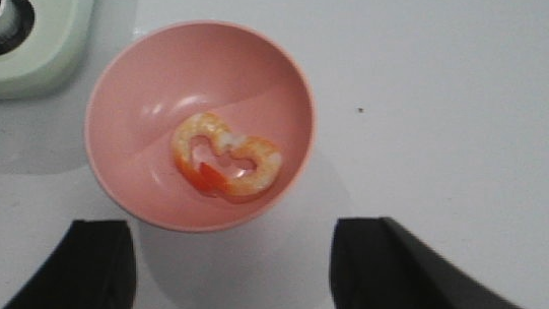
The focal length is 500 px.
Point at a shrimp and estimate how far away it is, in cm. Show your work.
Pixel: (259, 150)
Opposite edges: (208, 190), (234, 136)
Size in the image = √((234 − 208)² + (190 − 136)²) = 60 px
Physical size ≈ 4.0 cm
Distance from the camera = focal length × physical size / size in the image = 500 × 4.0 / 60 = 33.3 cm
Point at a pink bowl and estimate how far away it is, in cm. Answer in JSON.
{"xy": [191, 67], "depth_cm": 33.3}
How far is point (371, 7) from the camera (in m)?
0.381
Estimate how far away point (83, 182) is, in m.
0.340
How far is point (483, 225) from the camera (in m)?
0.305
